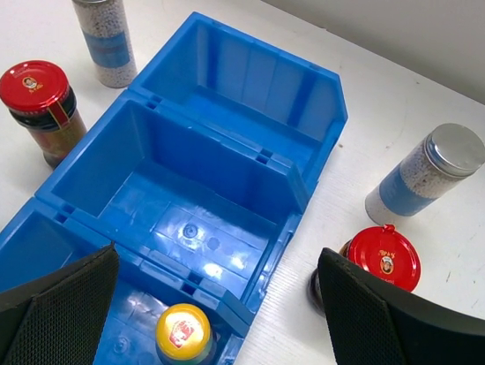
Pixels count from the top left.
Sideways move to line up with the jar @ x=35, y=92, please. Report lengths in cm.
left: 18.9 centimeters
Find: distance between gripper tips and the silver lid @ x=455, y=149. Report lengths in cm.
~30.9 centimeters
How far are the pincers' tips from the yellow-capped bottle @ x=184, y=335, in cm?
~8.2 centimeters
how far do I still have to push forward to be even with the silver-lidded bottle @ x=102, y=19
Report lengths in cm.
~36.3 centimeters
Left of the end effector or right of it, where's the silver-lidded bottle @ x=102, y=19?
left
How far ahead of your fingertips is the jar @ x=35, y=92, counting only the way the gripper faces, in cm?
~22.6 centimeters
